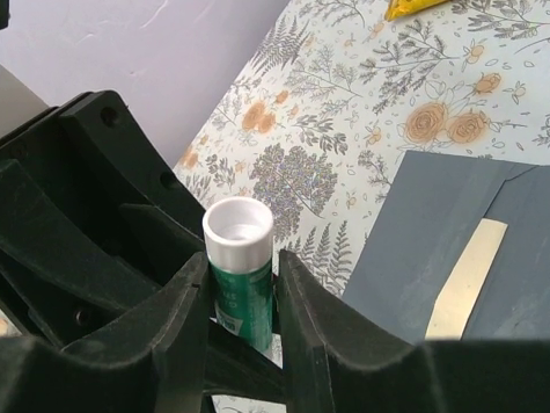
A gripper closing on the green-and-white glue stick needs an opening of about 0.7 inches.
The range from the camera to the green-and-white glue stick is 5.1 inches.
